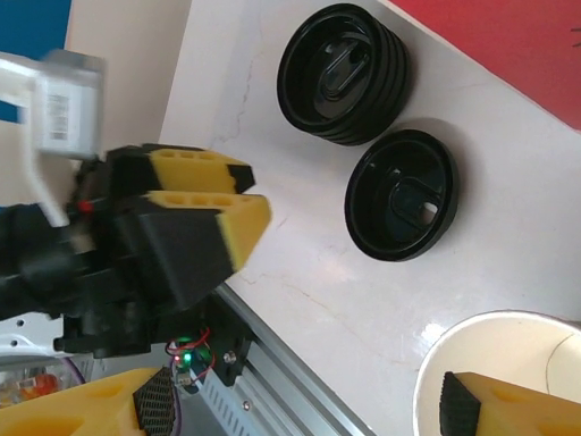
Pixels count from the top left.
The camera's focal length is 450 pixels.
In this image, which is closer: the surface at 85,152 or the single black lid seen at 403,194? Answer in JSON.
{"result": "surface at 85,152"}
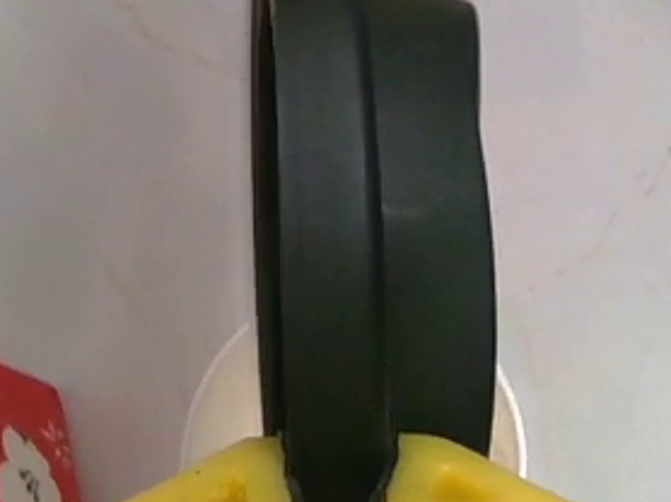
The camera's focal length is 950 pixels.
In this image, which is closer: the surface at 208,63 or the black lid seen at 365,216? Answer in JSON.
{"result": "black lid seen at 365,216"}
